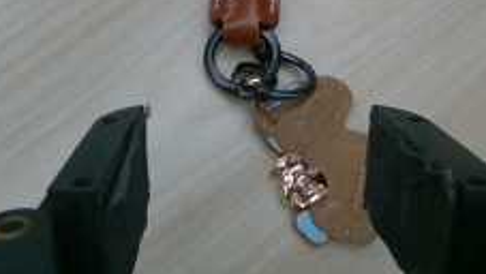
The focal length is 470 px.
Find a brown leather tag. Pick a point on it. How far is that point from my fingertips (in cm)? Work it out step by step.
Where the fingertips would meet: at (262, 133), depth ~ 11.2 cm
Brown leather tag: at (305, 125), depth ~ 15.7 cm
Forward = object depth - fingertip depth = 15.7 - 11.2 = 4.5 cm
Right of the fingertips ~ 1.9 cm
Down from the fingertips ~ 0.0 cm
Distance = sqrt(forward**2 + right**2 + down**2) = sqrt(4.5**2 + 1.9**2 + 0.0**2) = 4.9 cm
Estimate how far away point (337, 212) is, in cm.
15.0
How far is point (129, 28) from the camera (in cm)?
17.2
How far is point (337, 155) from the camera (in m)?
0.154
